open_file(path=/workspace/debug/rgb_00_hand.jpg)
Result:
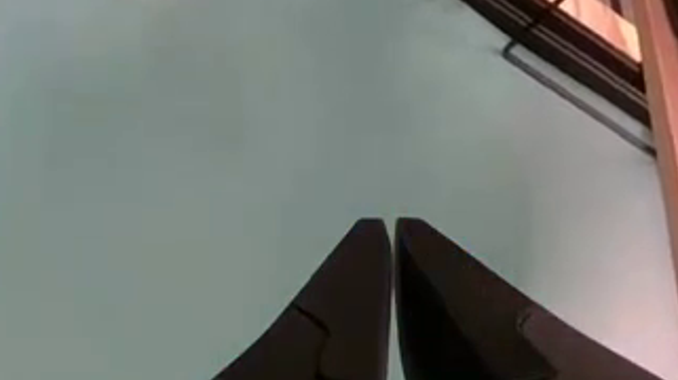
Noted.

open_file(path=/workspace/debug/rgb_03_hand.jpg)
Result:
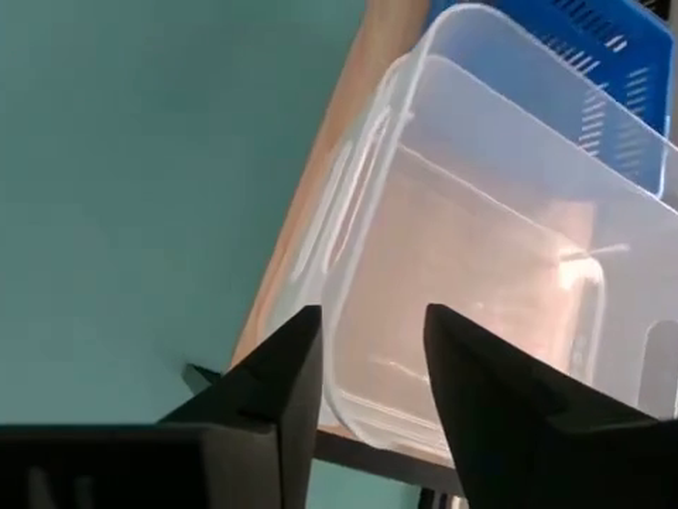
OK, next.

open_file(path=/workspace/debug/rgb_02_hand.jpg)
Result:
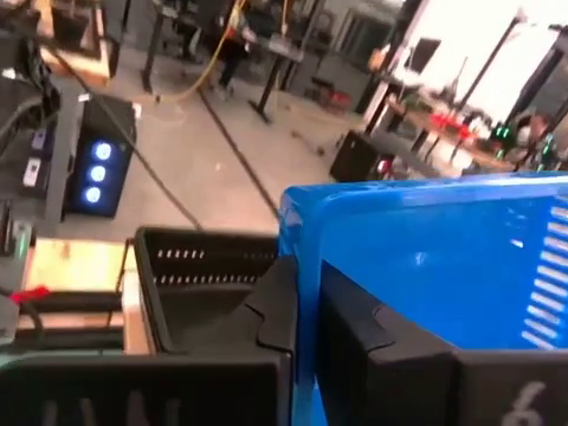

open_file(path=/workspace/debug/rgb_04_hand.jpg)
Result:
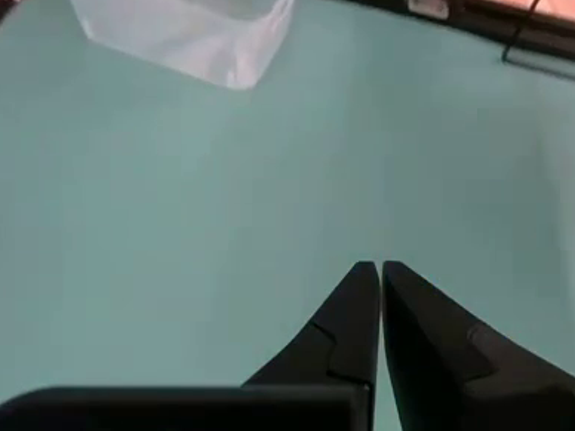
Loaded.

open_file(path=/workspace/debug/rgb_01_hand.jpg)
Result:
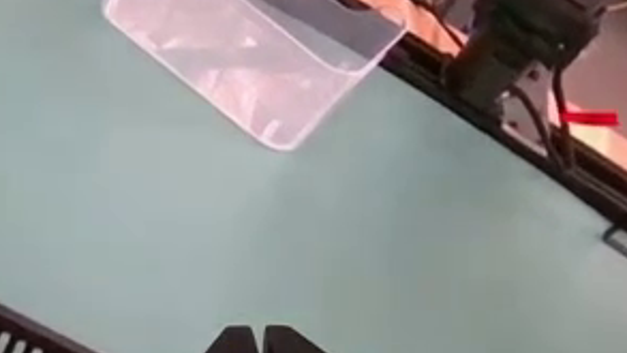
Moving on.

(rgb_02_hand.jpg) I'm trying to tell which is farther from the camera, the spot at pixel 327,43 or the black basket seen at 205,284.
The spot at pixel 327,43
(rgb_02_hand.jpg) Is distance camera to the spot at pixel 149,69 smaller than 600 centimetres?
Yes
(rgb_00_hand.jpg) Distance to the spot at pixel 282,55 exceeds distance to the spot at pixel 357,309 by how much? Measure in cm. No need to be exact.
37 centimetres
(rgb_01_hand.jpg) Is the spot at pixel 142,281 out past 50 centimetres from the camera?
No
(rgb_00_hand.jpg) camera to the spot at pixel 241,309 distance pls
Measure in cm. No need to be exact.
34 centimetres
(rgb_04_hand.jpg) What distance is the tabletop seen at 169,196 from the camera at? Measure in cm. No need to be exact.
39 centimetres
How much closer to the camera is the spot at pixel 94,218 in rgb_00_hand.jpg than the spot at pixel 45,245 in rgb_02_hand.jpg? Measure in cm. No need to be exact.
18 centimetres
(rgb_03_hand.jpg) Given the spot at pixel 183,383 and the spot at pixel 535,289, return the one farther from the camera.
The spot at pixel 183,383
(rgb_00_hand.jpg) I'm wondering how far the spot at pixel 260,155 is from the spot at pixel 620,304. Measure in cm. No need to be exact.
29 centimetres
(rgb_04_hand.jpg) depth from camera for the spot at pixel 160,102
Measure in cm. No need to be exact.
45 centimetres
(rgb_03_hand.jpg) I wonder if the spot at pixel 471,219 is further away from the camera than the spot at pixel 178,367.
No
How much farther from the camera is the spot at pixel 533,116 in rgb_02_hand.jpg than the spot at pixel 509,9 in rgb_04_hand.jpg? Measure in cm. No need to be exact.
267 centimetres
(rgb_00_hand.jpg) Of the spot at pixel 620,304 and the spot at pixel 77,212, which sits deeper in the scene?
The spot at pixel 620,304
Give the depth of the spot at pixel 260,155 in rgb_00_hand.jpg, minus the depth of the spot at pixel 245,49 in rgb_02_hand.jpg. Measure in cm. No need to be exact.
-385 centimetres
